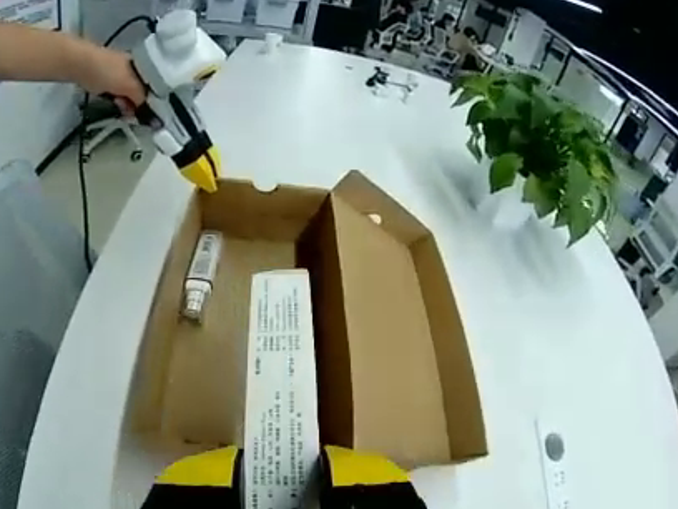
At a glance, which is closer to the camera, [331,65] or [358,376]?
[358,376]

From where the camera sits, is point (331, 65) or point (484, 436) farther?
point (331, 65)

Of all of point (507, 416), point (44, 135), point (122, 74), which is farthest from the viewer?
point (44, 135)

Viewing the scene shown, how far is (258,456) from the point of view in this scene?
4.06 inches

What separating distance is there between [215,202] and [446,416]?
0.35 meters

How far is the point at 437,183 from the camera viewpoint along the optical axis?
702 mm

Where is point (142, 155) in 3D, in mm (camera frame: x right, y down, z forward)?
(-1137, -627, 1789)

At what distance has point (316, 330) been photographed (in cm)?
34.4

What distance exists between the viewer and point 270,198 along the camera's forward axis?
40.3 cm

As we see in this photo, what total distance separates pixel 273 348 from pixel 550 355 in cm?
49.5

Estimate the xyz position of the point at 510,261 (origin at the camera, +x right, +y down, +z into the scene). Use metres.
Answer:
(0.316, 0.005, 0.586)

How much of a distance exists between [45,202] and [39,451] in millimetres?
267

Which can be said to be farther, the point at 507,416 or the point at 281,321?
the point at 507,416

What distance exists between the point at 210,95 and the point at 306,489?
88.0 centimetres

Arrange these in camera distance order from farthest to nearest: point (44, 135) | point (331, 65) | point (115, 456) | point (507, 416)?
point (44, 135)
point (331, 65)
point (507, 416)
point (115, 456)

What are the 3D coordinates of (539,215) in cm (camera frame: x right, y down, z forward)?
(37.2, -8.1, 57.0)

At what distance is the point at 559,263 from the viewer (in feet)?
2.13

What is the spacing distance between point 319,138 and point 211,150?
37.0 centimetres

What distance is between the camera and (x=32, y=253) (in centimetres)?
27.0

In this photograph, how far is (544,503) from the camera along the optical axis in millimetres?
287

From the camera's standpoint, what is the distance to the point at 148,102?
0.29 meters

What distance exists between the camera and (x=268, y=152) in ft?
2.03

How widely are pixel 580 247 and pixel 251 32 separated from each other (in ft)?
6.86
